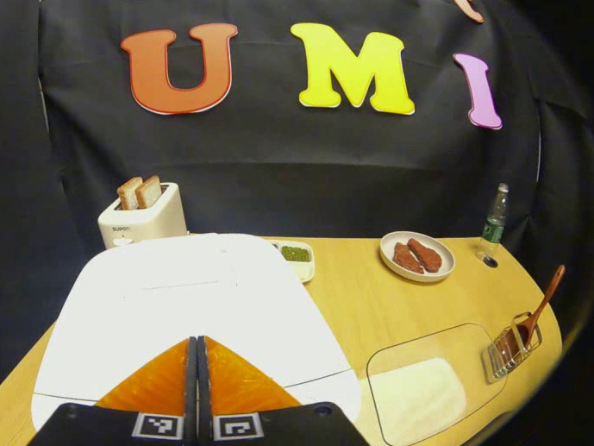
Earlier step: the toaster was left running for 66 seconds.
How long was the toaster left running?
66 seconds
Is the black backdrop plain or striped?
Plain
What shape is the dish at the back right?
It is round.
How much distance separates the camera from the spot at (x=167, y=128)? A rough figure will do. Use a full sentence.
From where the picture was taken, the spot at (x=167, y=128) is about 0.59 m away.
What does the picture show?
A gripper with orange fingers faces a wooden table holding a toaster with bread, a large white object, a plate of brown food, a bottle and a wire basket, with colourful letters on a black backdrop behind.
